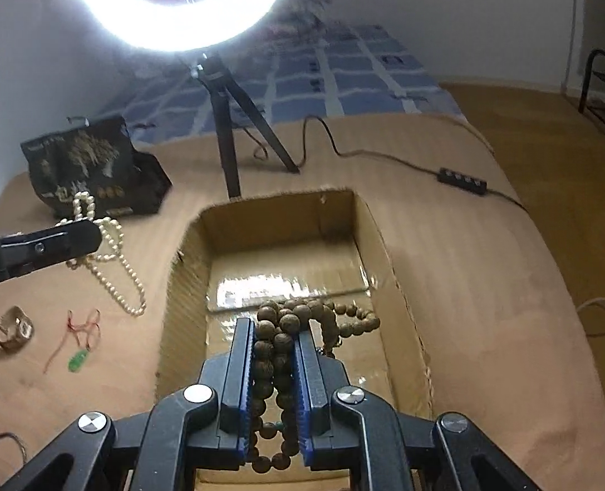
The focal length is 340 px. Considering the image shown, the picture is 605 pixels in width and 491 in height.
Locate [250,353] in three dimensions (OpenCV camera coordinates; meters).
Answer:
(-0.015, 0.033, 0.099)

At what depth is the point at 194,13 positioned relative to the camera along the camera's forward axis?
0.287 m

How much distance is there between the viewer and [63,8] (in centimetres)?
65.4

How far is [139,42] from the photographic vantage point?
30.8cm

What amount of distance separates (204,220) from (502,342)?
1.013ft

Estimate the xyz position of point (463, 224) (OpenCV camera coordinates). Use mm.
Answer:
(189, -23, 368)

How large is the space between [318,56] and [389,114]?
492mm

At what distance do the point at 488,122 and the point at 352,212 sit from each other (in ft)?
4.086

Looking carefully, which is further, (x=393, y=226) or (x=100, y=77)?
(x=100, y=77)

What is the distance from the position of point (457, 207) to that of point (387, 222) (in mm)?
96

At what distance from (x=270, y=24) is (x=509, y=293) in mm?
1041

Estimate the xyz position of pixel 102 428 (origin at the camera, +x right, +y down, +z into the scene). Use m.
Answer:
(-0.043, 0.042, 0.059)

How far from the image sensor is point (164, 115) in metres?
0.731

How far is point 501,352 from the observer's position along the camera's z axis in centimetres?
25.6

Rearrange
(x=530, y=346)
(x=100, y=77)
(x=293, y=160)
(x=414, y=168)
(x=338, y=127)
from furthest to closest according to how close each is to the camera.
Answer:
(x=100, y=77), (x=338, y=127), (x=293, y=160), (x=414, y=168), (x=530, y=346)

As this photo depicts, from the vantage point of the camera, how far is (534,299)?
11.33 inches

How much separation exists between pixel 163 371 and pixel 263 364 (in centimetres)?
14.7

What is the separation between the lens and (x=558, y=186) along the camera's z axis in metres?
0.903

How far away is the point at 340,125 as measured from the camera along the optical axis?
55.9 centimetres

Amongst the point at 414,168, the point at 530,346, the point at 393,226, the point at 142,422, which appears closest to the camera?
the point at 142,422

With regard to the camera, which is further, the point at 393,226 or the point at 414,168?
the point at 414,168

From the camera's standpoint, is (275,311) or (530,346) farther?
(530,346)

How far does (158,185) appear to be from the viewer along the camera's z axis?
44.8 centimetres
